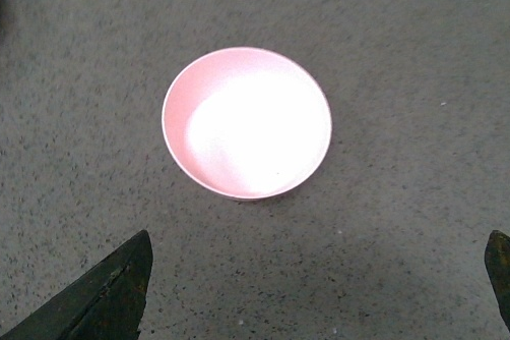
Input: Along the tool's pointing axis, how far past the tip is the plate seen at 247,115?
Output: Roughly 23.2 centimeters ahead of the tips.
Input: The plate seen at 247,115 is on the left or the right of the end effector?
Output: Left.
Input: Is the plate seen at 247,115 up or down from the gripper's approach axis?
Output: It's down.
